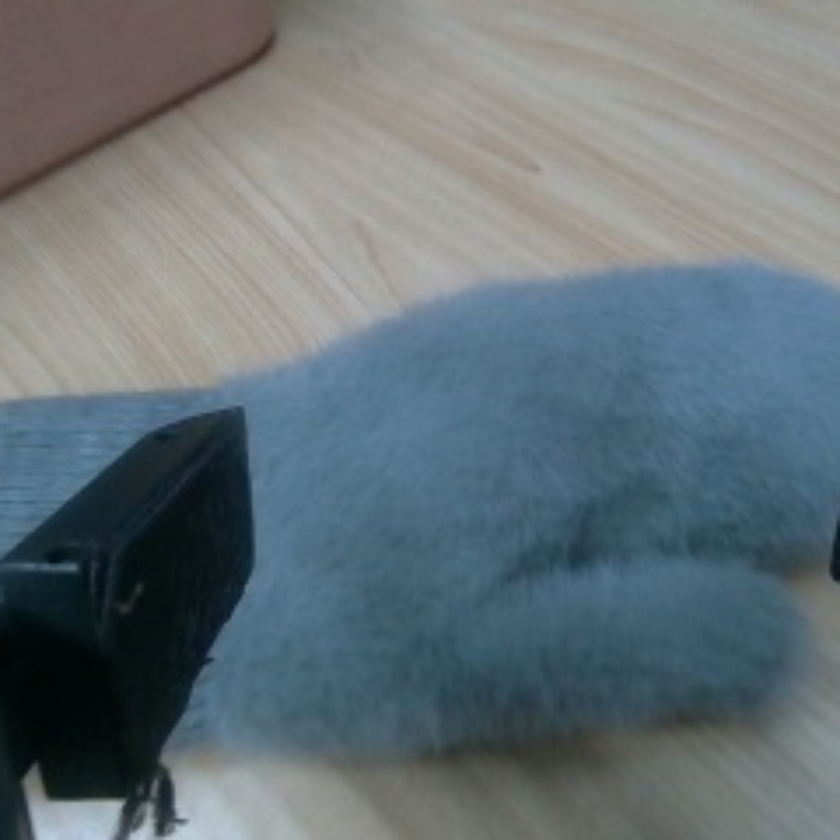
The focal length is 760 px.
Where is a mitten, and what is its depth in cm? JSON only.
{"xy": [516, 509], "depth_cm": 14.8}
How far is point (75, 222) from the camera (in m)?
0.25
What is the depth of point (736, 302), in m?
0.18
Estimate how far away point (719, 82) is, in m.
0.28
